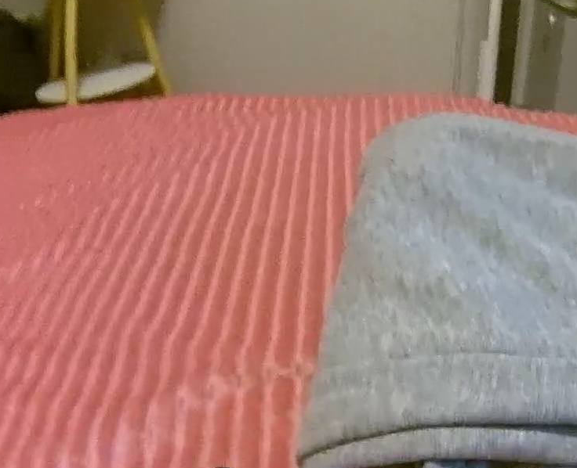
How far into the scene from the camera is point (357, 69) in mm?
1828

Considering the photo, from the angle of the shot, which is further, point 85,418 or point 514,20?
point 514,20

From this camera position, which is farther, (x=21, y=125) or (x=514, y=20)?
(x=514, y=20)

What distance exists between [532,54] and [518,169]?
4.298 feet

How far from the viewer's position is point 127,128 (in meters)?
0.55

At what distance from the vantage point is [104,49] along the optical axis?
6.122 feet

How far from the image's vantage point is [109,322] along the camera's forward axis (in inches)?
11.69

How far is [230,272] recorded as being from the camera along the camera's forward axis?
0.33 metres

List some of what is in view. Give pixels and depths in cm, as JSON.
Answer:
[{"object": "pink ribbed bedspread", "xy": [38, 302], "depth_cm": 31.7}]

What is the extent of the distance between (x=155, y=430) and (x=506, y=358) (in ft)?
0.48

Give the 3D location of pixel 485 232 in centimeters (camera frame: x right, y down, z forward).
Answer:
(9.5, -0.2, 27.6)

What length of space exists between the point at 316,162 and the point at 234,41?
1.53 metres

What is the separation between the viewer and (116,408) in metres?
0.25

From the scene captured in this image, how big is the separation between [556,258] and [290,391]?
138 mm

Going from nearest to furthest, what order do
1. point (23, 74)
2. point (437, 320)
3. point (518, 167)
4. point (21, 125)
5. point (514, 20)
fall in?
point (437, 320) → point (518, 167) → point (21, 125) → point (514, 20) → point (23, 74)

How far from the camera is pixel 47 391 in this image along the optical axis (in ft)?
0.84

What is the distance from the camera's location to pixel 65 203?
1.384ft

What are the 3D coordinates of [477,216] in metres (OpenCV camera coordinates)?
(0.094, -0.010, 0.285)
